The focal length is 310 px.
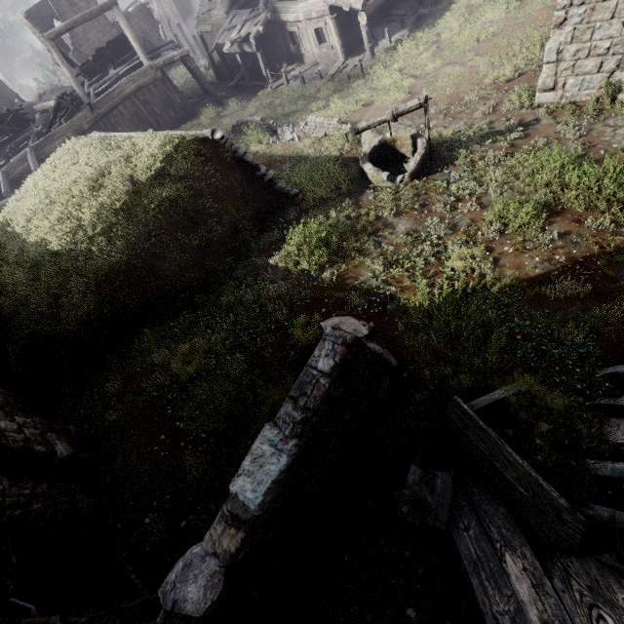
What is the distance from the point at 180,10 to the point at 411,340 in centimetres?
6397

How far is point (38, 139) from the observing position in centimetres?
1995

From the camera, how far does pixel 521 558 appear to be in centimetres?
341

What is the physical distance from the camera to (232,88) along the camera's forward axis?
2552 centimetres

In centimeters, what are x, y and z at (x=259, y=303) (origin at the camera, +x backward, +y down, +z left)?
(-753, -20, 126)

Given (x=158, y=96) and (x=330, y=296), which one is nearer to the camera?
(x=330, y=296)

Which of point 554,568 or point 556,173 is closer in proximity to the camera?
point 554,568

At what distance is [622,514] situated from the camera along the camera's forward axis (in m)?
3.46

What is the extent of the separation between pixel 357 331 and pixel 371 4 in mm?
21361

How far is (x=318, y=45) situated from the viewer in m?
19.5

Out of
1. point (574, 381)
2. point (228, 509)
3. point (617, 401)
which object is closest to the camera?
point (228, 509)

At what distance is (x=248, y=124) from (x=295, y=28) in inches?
364

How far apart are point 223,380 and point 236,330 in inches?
60.1

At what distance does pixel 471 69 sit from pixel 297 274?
12.9m

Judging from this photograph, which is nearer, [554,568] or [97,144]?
[554,568]

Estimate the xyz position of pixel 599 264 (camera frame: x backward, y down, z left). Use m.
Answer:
(-5.71, -0.86, -5.25)

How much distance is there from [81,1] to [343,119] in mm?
39733

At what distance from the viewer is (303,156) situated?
12719 mm

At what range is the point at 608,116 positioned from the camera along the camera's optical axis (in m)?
8.59

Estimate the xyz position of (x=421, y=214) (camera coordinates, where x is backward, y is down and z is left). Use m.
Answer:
(-8.41, -2.64, -2.96)

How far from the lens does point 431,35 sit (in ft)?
55.3

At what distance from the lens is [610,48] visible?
823cm

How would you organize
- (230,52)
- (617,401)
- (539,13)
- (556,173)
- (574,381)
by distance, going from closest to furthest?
(617,401) → (574,381) → (556,173) → (539,13) → (230,52)
